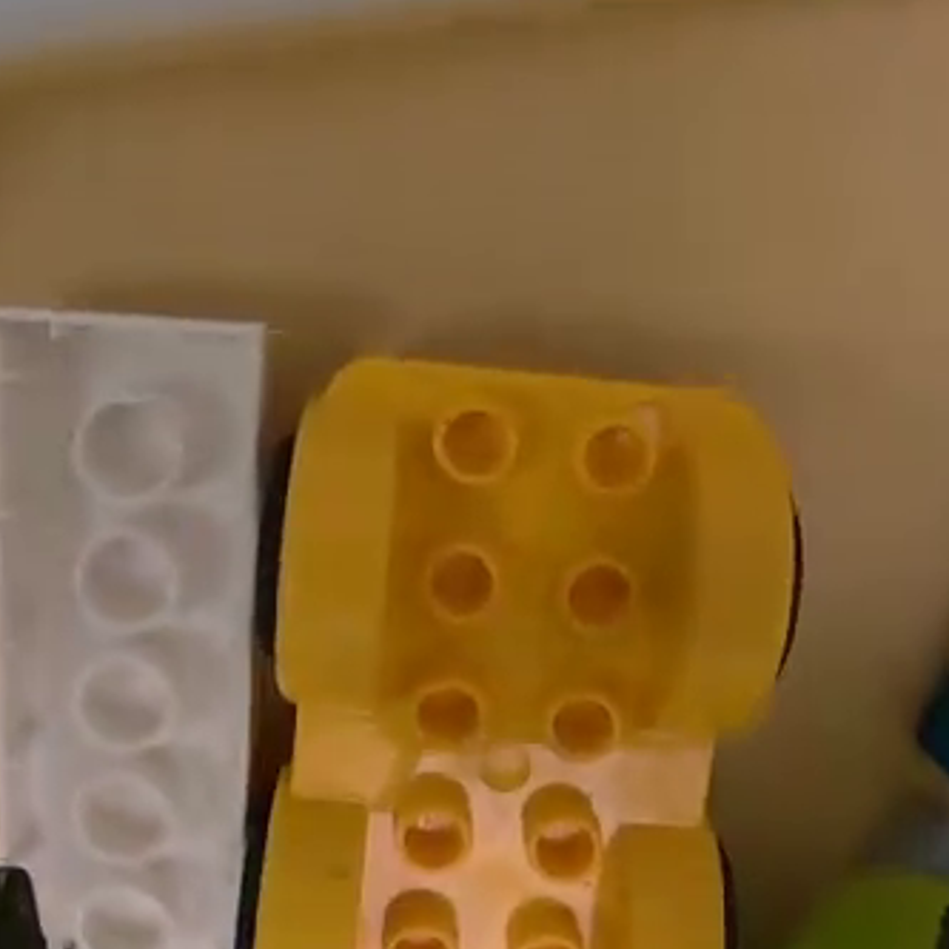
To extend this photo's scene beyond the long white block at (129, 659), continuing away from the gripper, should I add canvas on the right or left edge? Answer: Left.
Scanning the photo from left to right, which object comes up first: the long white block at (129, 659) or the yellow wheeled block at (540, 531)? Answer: The long white block.
